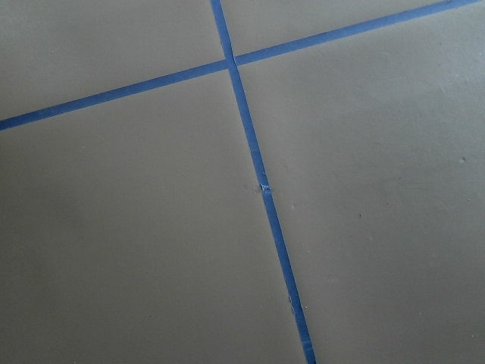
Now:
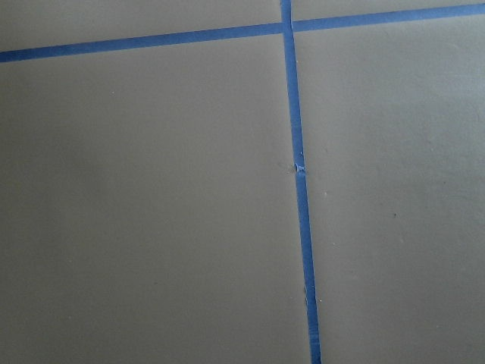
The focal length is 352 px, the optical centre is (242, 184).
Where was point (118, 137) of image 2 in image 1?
[94, 187]
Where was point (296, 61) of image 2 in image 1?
[244, 91]
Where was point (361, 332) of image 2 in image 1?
[349, 331]
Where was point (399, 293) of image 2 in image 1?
[378, 288]
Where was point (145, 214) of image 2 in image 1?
[129, 254]
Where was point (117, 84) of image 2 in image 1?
[85, 139]
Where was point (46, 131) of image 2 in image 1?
[27, 192]
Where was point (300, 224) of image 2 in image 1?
[274, 239]
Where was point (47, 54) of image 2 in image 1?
[18, 122]
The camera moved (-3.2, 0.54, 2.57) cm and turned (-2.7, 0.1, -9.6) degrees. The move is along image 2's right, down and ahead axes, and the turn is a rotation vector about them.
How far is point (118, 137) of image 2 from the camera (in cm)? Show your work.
Same point in image 1: (94, 187)
Lens distortion: small
Without the rotation = (94, 187) rotated by (2.7, -0.1, 9.6) degrees = (96, 146)
Shift in x = 96 - 118 = -22 px
Pixels from centre = 96 - 242 = -146 px
Depth = (focal length * move right - pixels from centre * move ahead) / shift = (352 * (-3.2) - (-146) * 2.57) / (-22) = (-1126.4 - (-375.22)) / (-22) = -751.18 / (-22) = 34.1 cm
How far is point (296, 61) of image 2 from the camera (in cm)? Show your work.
Same point in image 1: (244, 91)
Lens distortion: small
Without the rotation = (244, 91) rotated by (2.7, -0.1, 9.6) degrees = (261, 75)
Shift in x = 261 - 296 = -35 px
Pixels from centre = 261 - 242 = 19 px
Depth = (focal length * move right - pixels from centre * move ahead) / shift = (352 * (-3.2) - 19 * 2.57) / (-35) = (-1126.4 - 48.83) / (-35) = -1175.23 / (-35) = 33.6 cm
